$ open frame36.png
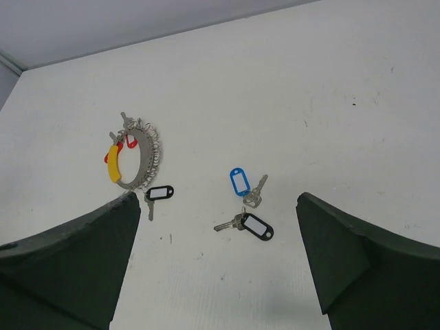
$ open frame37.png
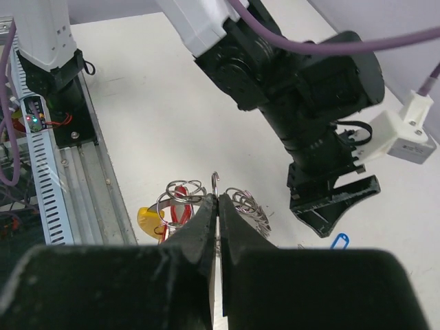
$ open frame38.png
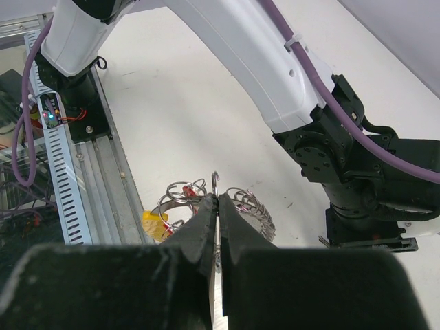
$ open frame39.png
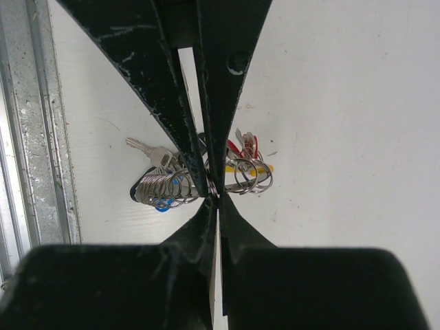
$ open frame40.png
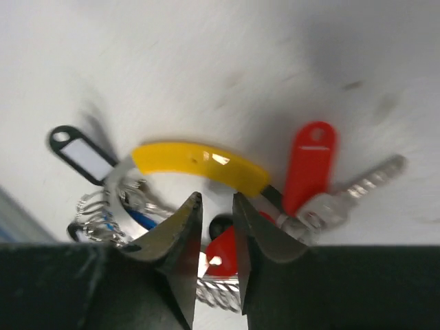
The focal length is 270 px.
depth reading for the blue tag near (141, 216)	17.3 centimetres
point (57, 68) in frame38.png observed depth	40.8 centimetres
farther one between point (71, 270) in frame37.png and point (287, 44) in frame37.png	point (287, 44) in frame37.png
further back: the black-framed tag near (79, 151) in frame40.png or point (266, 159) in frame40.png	the black-framed tag near (79, 151) in frame40.png
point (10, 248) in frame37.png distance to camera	40.3 centimetres
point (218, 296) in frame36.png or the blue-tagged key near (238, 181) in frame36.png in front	point (218, 296) in frame36.png
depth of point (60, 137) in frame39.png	27.5 centimetres
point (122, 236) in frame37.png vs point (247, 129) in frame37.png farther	point (247, 129) in frame37.png
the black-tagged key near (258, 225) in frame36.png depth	35.8 centimetres
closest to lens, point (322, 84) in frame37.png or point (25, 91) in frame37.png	point (322, 84) in frame37.png
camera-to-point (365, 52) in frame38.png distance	67.2 centimetres
